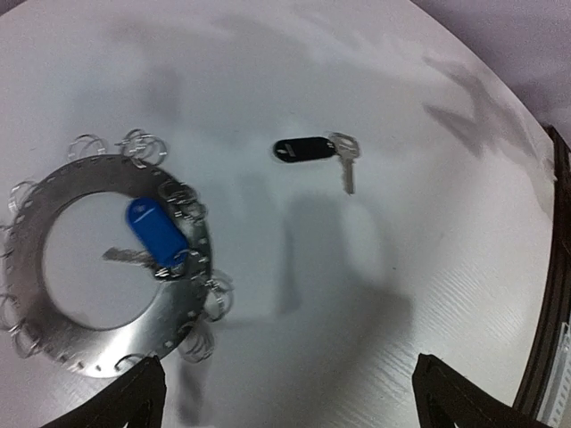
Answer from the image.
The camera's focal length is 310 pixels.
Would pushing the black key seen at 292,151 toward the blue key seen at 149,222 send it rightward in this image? No.
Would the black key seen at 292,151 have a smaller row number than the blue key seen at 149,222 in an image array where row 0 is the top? Yes.
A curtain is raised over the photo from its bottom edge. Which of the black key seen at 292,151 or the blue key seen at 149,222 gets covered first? The blue key.
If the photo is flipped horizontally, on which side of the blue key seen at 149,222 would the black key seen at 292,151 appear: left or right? Left.
